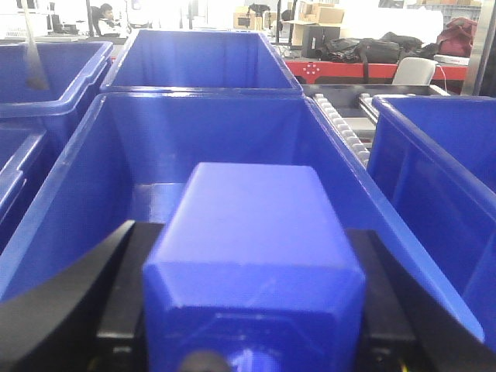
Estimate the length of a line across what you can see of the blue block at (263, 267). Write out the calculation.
True size ≈ 4.1 cm
Edge pixels: (143, 267), (360, 267)
Size in the image = 360 − 143 = 217 px
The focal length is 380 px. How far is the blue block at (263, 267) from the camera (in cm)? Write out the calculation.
Depth = focal length × true size ÷ size in the image = 380 × 4.1 ÷ 217 = 7.2 cm
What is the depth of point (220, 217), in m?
0.089
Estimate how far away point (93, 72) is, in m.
0.623
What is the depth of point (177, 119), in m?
0.633
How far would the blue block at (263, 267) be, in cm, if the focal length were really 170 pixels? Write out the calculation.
Depth = focal length × true size ÷ size in the image = 170 × 4.1 ÷ 217 = 3.2 cm
